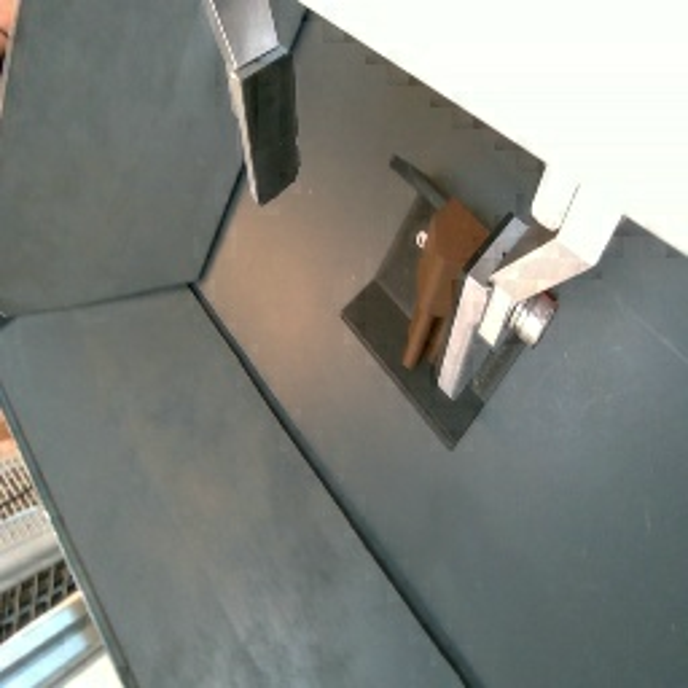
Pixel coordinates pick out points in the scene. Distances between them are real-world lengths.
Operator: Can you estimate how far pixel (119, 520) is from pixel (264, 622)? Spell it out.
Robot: Fifteen centimetres
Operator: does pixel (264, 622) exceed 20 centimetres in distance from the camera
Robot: Yes
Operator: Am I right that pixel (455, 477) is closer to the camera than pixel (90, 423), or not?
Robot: Yes
